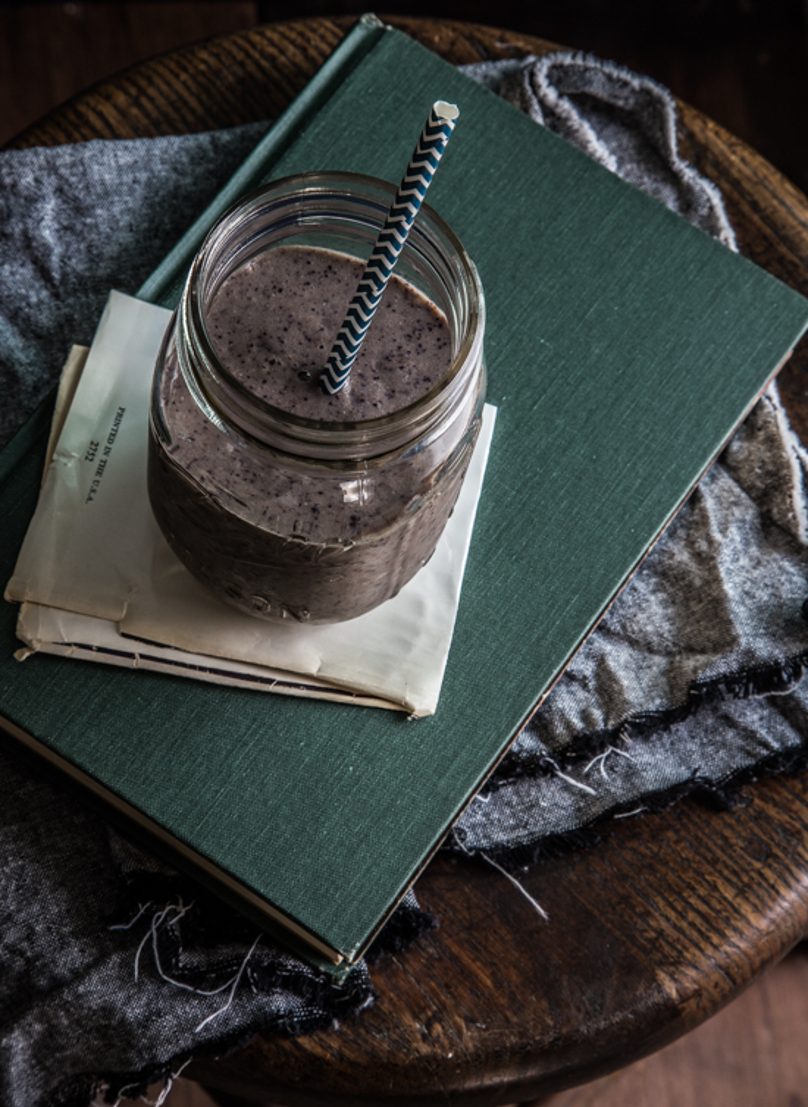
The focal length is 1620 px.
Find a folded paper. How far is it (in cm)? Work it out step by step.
Pixel: (160, 601)
Edge pixels: (46, 477), (438, 689)
Apparent size = √((438 - 46)² + (689 - 477)²) = 446 px
Real size ≈ 11.8 cm
Depth = focal length × real size / apparent size = 1620 × 11.8 / 446 = 42.9 cm
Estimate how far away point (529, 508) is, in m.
0.459
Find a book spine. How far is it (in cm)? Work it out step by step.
Pixel: (262, 159)
Edge pixels: (147, 300), (376, 18)
Apparent size = √((376 - 147)² + (300 - 18)²) = 363 px
Real size ≈ 10.9 cm
Depth = focal length × real size / apparent size = 1620 × 10.9 / 363 = 48.6 cm
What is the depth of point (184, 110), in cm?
52.2
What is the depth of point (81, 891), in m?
0.438
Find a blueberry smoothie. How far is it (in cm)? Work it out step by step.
Pixel: (290, 496)
Edge pixels: (287, 617), (331, 253)
Apparent size = √((331 - 287)² + (617 - 253)²) = 367 px
Real size ≈ 8.6 cm
Depth = focal length × real size / apparent size = 1620 × 8.6 / 367 = 38.0 cm
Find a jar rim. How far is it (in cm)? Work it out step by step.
Pixel: (303, 423)
Edge pixels: (226, 212), (435, 411)
Apparent size = √((435 - 226)² + (411 - 212)²) = 289 px
Real size ≈ 6.4 cm
Depth = focal length × real size / apparent size = 1620 × 6.4 / 289 = 35.9 cm
